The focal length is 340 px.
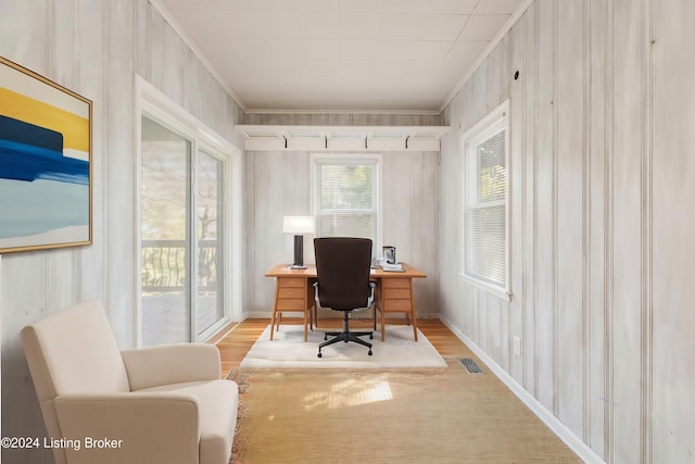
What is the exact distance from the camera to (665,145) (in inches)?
51.1

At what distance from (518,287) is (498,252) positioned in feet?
1.65

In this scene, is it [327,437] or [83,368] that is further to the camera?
[327,437]

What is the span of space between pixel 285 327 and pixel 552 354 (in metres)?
2.83

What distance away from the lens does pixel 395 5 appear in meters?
2.34

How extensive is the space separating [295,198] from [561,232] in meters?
3.18

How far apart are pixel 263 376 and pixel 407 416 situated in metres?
1.22

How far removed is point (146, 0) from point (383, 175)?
297 centimetres

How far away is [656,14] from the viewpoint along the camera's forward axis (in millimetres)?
1331

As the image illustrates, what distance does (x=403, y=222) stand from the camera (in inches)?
176

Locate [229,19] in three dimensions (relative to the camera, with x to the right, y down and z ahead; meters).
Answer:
(-0.86, -1.54, 2.48)

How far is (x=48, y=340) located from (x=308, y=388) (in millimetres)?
1734

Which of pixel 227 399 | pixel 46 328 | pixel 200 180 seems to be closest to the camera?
pixel 46 328

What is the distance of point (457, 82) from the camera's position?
3.60 metres

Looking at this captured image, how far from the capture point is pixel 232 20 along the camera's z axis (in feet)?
8.17

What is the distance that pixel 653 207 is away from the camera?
1344 mm

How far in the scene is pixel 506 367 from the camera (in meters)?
2.61

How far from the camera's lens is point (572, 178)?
1.82m

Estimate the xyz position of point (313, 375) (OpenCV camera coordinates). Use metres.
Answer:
(-0.28, 1.17, 2.79)

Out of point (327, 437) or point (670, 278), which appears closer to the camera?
point (670, 278)

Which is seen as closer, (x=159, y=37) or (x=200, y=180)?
(x=159, y=37)

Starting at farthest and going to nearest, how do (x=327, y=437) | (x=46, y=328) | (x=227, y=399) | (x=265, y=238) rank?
1. (x=265, y=238)
2. (x=327, y=437)
3. (x=227, y=399)
4. (x=46, y=328)

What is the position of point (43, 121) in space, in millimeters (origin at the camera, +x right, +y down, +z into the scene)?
(-1244, -454, 1398)
